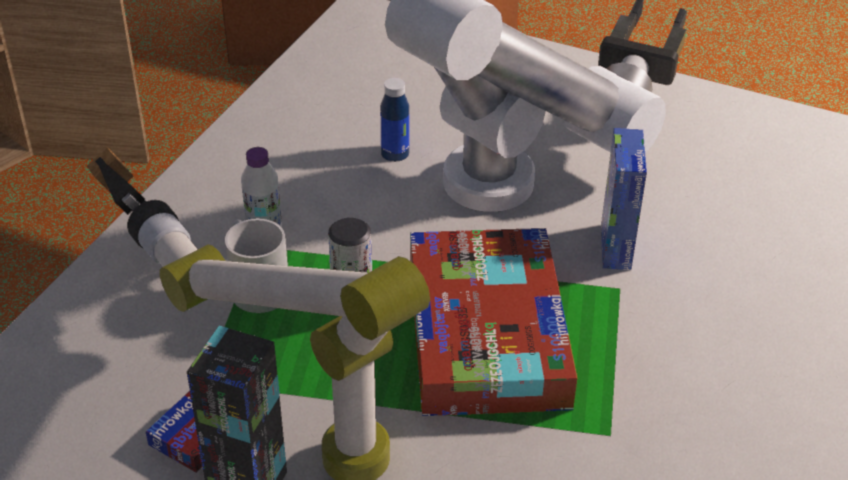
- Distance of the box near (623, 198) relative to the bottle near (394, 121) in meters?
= 0.38
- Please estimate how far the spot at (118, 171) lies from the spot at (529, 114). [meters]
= 0.56
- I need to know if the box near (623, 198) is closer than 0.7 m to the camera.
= No
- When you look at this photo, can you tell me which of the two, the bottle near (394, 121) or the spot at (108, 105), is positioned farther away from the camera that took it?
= spot at (108, 105)
